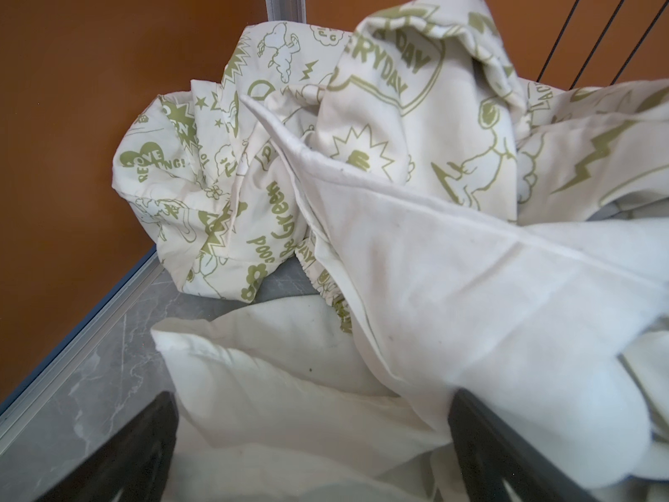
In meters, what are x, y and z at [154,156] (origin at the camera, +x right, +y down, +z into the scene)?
(-0.159, -0.078, 0.237)

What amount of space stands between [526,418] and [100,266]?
1.045ft

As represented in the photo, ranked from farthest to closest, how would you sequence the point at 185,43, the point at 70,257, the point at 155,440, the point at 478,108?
the point at 185,43 → the point at 70,257 → the point at 478,108 → the point at 155,440

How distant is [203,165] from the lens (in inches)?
10.28

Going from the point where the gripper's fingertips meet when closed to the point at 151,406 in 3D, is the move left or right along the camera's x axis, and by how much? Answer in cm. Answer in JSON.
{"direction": "left", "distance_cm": 4.6}

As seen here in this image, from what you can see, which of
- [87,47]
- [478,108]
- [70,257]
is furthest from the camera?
[70,257]

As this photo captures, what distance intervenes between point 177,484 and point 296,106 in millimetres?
195

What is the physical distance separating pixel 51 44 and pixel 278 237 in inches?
7.80

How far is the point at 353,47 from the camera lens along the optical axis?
11.0cm

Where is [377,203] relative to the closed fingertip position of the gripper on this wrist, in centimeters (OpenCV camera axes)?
(2.1, -6.5, 0.1)

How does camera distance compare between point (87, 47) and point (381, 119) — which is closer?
point (381, 119)

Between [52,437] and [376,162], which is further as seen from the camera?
[52,437]

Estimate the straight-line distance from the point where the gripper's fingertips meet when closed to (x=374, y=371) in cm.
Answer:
3.3

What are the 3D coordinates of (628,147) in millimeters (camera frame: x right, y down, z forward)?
(93, -31, 94)

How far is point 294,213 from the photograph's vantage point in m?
0.19

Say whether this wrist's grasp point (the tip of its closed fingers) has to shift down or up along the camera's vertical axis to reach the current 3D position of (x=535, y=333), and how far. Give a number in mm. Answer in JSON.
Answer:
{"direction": "up", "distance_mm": 28}

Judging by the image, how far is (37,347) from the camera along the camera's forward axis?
0.21m

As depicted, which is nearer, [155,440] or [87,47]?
[155,440]

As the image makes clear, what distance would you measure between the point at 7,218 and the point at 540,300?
30.1cm

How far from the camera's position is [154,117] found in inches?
9.34

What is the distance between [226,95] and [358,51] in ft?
0.62

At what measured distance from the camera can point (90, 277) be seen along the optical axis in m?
0.24

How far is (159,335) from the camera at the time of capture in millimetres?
119

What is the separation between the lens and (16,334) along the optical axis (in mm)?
200

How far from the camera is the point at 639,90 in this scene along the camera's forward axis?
0.389 ft

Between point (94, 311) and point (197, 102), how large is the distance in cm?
20.6

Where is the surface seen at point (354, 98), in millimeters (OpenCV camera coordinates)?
(8, -60, 118)
